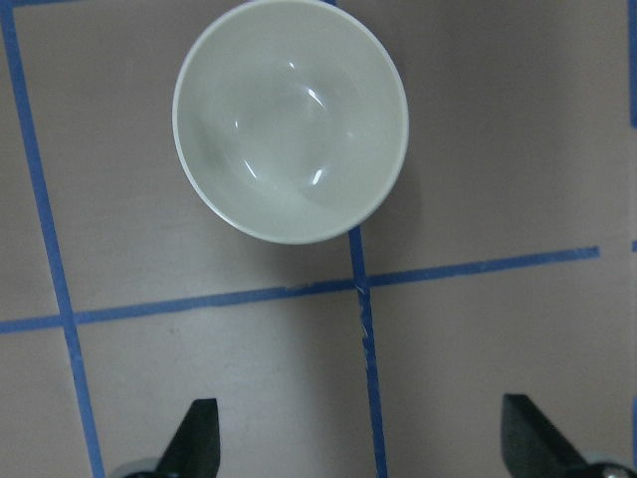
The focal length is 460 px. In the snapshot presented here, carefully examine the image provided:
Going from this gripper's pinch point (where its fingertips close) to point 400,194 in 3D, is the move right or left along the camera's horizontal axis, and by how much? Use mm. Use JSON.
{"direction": "right", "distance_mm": 52}

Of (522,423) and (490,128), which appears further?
(490,128)

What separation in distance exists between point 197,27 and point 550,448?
34.9cm

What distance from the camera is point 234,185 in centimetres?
34.3

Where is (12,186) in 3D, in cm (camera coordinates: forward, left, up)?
(35.2, 23.6, 4.2)

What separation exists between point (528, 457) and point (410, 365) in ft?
0.92

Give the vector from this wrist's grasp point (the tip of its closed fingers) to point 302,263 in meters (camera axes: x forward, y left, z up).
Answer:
(0.219, 0.028, 0.039)

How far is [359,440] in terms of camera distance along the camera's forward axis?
1.336 ft

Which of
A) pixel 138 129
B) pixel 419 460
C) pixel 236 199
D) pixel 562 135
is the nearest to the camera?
pixel 236 199

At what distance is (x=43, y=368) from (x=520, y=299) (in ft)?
1.32

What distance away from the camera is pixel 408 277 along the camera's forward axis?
1.270 ft

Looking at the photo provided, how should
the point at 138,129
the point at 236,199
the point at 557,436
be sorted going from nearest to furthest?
1. the point at 557,436
2. the point at 236,199
3. the point at 138,129

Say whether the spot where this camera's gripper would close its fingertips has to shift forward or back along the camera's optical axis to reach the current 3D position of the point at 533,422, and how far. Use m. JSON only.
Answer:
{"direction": "back", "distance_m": 0.036}

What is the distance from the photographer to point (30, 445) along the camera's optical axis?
385 mm

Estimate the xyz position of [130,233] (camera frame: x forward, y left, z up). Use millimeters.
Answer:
(365, 150, 6)

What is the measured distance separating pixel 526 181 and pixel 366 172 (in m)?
0.14

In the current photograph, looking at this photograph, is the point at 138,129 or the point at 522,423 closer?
the point at 522,423

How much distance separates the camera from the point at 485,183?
0.38m

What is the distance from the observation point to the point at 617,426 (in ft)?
1.39

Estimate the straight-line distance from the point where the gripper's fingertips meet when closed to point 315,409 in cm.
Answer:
25.6

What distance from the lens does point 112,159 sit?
355mm

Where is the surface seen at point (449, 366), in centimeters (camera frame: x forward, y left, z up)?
(40.2, -11.2, -11.0)

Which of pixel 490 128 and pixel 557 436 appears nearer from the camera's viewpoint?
pixel 557 436

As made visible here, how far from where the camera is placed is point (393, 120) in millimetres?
310

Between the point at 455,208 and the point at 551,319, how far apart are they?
13.3 centimetres

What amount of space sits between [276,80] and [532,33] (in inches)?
8.08

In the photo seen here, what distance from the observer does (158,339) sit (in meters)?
0.38
